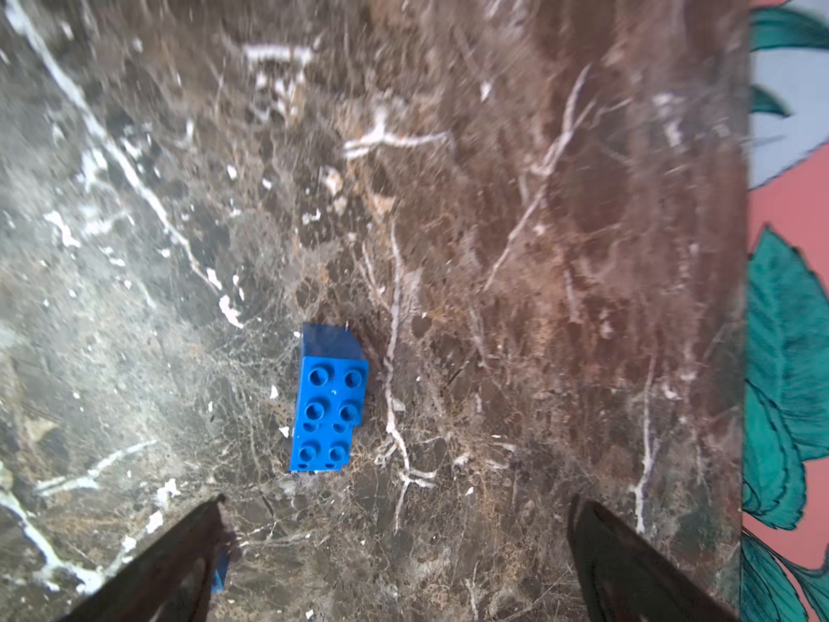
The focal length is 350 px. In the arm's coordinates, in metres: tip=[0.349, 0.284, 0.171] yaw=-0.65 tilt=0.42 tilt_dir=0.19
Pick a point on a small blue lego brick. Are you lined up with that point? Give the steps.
Small blue lego brick: at (333, 361)
Spot straight below the gripper: (351, 401)
Error right in the image ≈ -0.009 m
Error up in the image ≈ 0.020 m
Image right, in the arm's axes = (cos(yaw), sin(yaw)) = (cos(-0.65), sin(-0.65)) = (0.796, -0.605)
Image up, in the arm's axes = (-sin(yaw), cos(yaw)) = (0.605, 0.796)
Move = error right × image right + error up × image up = -0.009 × (0.796, -0.605) + 0.020 × (0.605, 0.796) = (0.005, 0.021) m
Target = tip + move = (0.349, 0.284) + (0.005, 0.021) = (0.354, 0.305) m
Length of the move = √(0.005² + 0.021²) = 0.022 m
Lined up (within 0.02 m)? 0.022 ≥ 0.02, so no
